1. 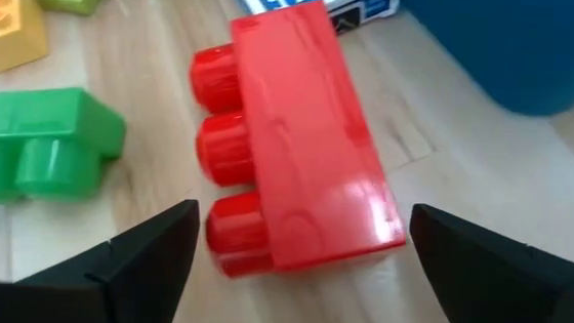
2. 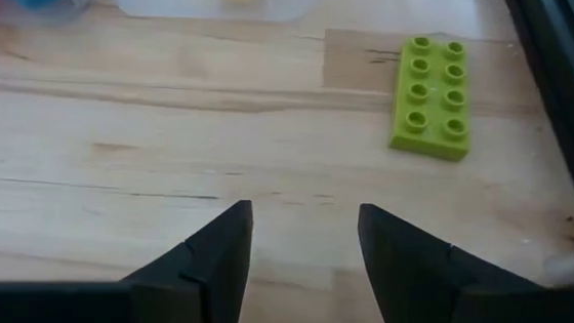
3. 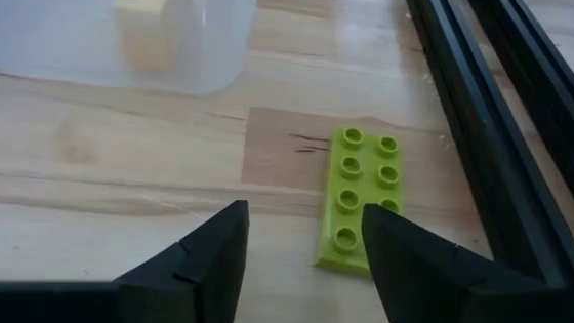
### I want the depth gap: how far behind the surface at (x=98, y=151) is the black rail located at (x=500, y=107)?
2.5cm

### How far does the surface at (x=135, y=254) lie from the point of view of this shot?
11.4cm

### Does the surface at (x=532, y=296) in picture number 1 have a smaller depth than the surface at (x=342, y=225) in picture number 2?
yep

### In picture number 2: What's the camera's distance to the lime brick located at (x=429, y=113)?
15.0cm

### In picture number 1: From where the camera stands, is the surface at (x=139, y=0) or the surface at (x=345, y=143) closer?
the surface at (x=345, y=143)

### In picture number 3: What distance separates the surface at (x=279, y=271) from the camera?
12.0cm

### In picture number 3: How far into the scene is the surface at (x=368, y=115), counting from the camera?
17.1cm

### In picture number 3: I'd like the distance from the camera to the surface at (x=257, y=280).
11.7cm

